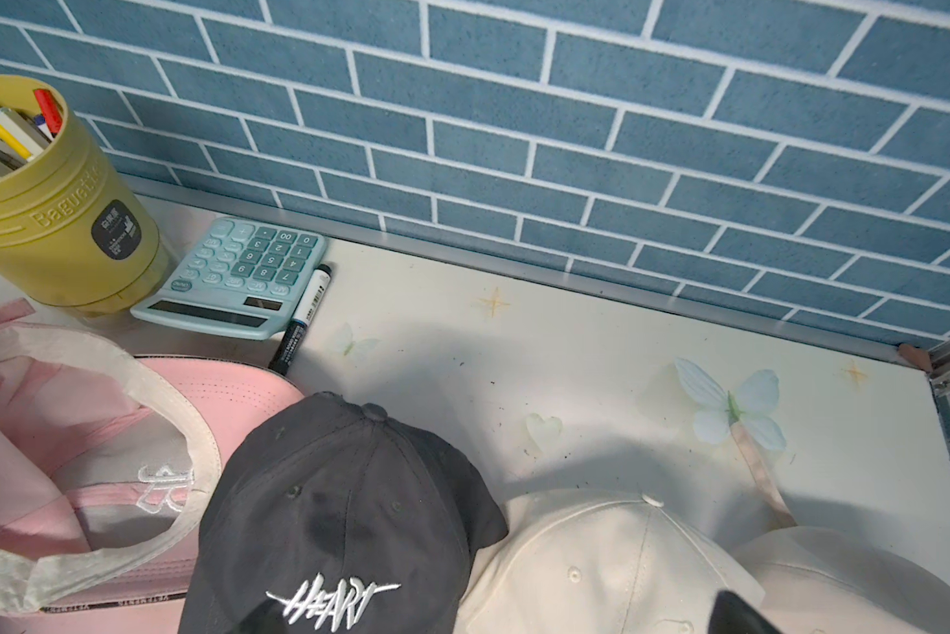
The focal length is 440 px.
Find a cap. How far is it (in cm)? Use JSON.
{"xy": [353, 515], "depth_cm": 26.0}
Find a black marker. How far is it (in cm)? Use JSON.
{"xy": [318, 282], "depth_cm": 43.7}
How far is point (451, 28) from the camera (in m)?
0.32
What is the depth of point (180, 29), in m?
0.36
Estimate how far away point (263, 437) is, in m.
0.28
